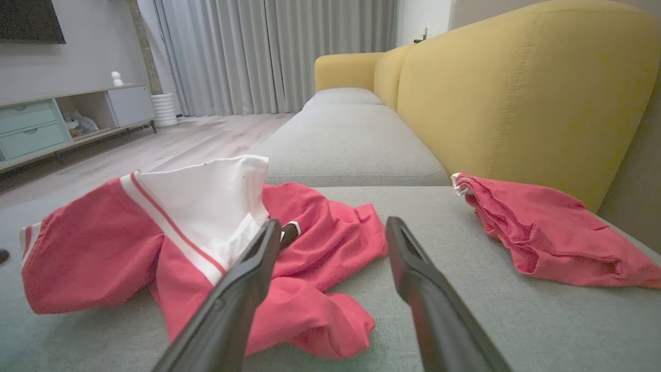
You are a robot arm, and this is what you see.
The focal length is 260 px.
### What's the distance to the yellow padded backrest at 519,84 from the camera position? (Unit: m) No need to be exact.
0.50 m

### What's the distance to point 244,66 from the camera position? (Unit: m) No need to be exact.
3.52 m

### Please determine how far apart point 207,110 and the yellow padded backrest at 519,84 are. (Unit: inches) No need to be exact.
156 in

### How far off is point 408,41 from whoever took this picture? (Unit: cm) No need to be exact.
263 cm

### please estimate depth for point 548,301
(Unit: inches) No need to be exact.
8 in

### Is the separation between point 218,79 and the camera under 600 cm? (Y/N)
Y

